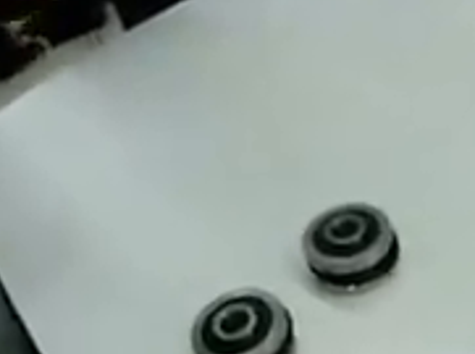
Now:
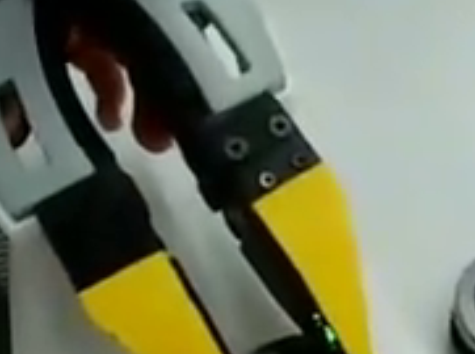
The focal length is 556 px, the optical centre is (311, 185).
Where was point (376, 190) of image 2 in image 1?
[247, 209]
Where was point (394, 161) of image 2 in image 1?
[254, 188]
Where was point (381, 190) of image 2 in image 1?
[250, 208]
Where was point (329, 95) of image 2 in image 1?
[200, 161]
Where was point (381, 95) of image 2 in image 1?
[235, 149]
